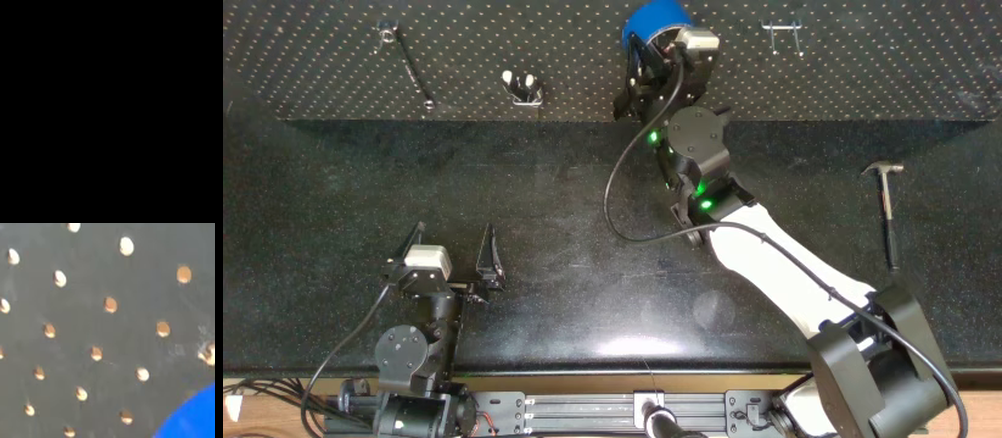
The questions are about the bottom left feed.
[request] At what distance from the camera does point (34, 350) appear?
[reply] 15.9 centimeters
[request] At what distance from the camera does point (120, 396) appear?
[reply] 15.1 centimeters
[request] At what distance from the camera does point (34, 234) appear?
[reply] 14.5 centimeters
